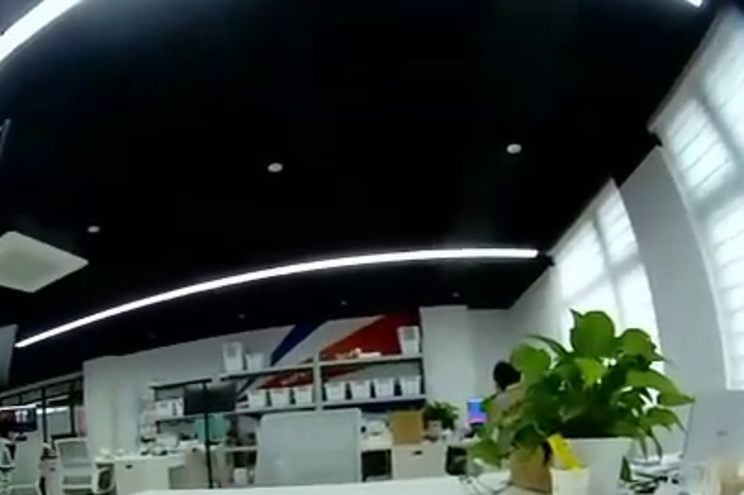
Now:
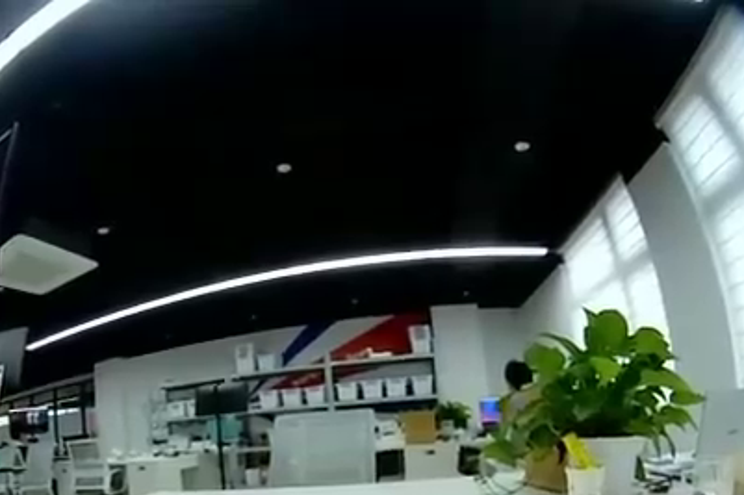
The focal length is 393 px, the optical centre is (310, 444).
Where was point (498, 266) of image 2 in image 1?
[488, 267]
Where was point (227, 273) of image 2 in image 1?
[215, 273]
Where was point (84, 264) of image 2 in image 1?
[74, 262]
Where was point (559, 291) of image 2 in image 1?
[549, 293]
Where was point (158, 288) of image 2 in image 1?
[147, 287]
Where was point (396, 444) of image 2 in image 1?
[382, 444]
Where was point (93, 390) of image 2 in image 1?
[82, 388]
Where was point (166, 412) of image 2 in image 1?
[154, 411]
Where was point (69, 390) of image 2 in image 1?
[58, 388]
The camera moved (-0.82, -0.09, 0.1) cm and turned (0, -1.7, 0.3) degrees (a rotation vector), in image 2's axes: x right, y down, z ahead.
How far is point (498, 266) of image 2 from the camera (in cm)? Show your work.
In image 1: (488, 267)
Lens distortion: too large to triangulate
Depth by eye ≈ 396.9 cm
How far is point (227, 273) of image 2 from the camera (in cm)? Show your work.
In image 1: (215, 273)
Lens distortion: too large to triangulate
Depth by eye ≈ 375.1 cm
